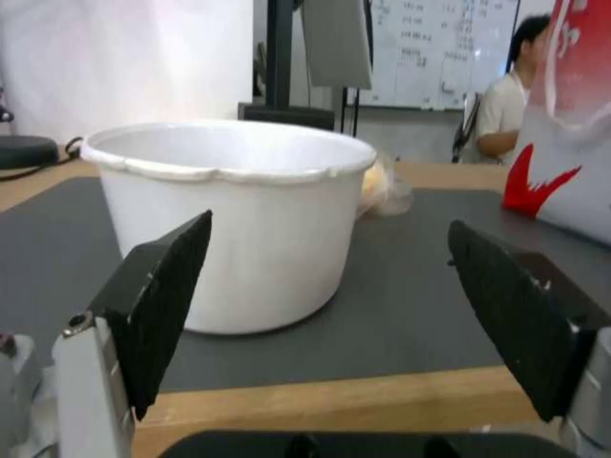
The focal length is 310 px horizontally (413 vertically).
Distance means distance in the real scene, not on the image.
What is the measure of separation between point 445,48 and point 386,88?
619mm

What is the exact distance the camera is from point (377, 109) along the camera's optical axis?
2.979m

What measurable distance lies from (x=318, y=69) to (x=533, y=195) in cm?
171.8

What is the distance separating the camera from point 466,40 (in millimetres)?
2856

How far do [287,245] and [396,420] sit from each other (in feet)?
0.340

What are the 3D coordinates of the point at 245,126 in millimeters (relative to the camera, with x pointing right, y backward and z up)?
(-69, -364, 93)

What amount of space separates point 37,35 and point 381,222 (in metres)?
0.796

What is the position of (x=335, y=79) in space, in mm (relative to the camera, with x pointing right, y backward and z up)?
(194, -1937, 718)

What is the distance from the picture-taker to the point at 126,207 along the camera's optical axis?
7.34 inches

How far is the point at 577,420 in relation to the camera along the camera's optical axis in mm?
74

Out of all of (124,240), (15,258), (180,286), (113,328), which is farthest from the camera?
(15,258)

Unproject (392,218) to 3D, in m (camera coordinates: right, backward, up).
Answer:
(0.124, -0.438, 0.014)

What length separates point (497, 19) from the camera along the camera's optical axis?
9.290ft

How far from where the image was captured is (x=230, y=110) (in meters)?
0.764

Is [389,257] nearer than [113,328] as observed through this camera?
No

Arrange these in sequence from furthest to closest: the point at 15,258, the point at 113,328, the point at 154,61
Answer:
the point at 154,61 > the point at 15,258 > the point at 113,328

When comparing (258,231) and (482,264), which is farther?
(258,231)

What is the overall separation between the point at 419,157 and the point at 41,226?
133.55 inches

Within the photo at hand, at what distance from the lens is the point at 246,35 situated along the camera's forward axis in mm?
732

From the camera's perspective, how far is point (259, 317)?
20.5 centimetres

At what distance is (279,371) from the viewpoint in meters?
0.193

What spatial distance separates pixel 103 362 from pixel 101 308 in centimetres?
1.4

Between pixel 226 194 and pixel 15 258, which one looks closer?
pixel 226 194
